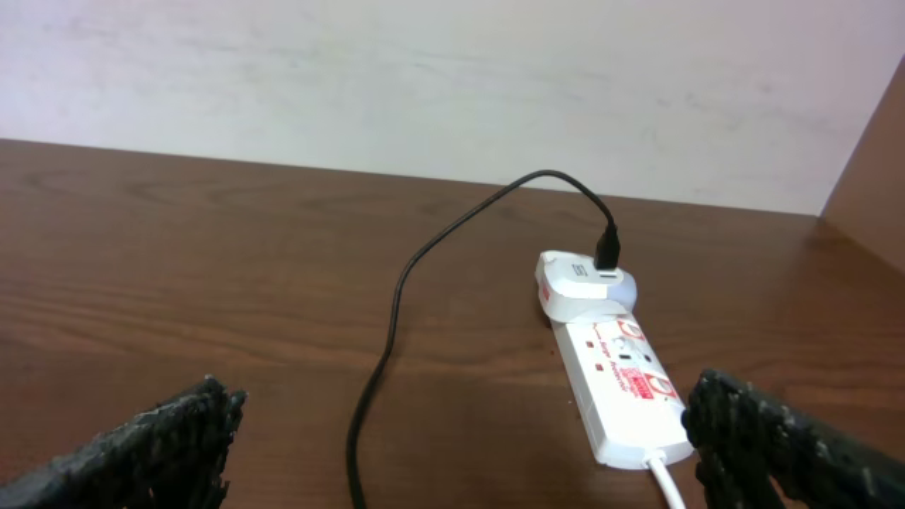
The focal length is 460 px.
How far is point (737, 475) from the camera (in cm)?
8.4
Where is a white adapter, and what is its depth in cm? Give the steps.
Location: (580, 277)
Opposite edges: (577, 253), (655, 478)
Size in the image = sqrt((655 - 577)^2 + (478 - 253)^2) = 238 px
Real size: about 16.2 cm
Depth = focal length * real size / size in the image = 460 * 16.2 / 238 = 31.3 cm
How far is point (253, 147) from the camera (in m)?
0.590
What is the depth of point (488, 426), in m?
0.294
